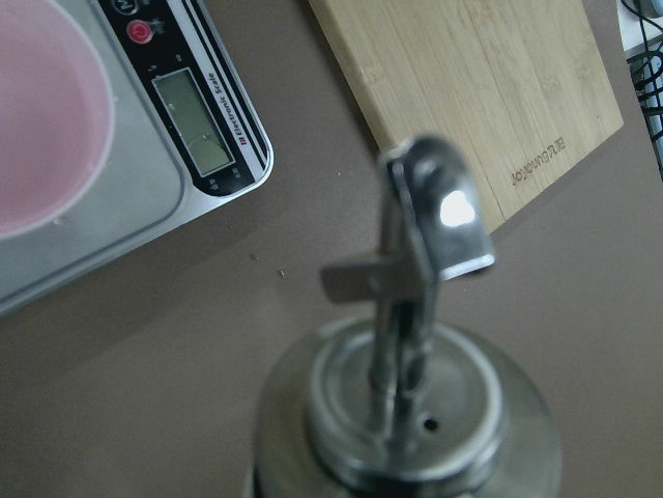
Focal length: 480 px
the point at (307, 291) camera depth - 30.8 centimeters
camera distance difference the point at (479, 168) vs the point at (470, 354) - 18.6 centimeters
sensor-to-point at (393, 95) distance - 31.7 centimeters
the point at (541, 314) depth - 41.0 centimeters
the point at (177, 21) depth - 24.9 centimeters
